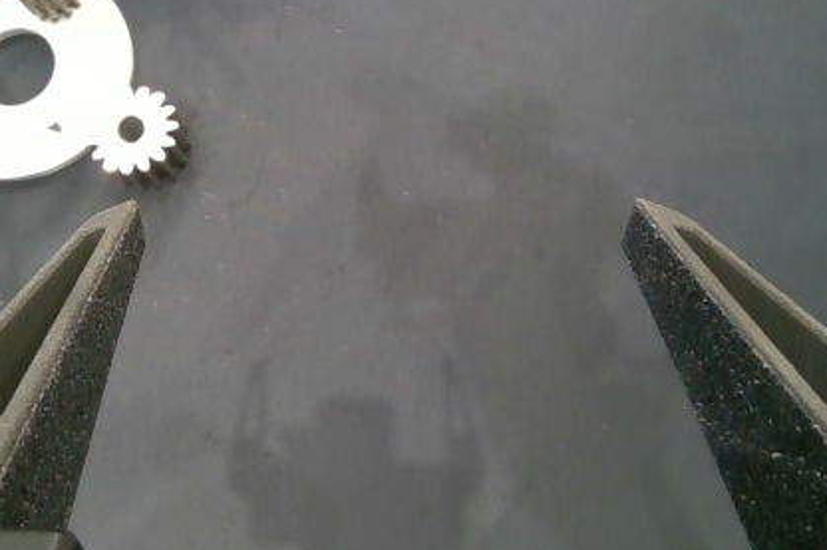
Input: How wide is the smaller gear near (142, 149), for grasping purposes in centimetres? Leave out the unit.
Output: 4.4
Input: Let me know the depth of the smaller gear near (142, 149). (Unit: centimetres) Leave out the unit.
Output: 35.5
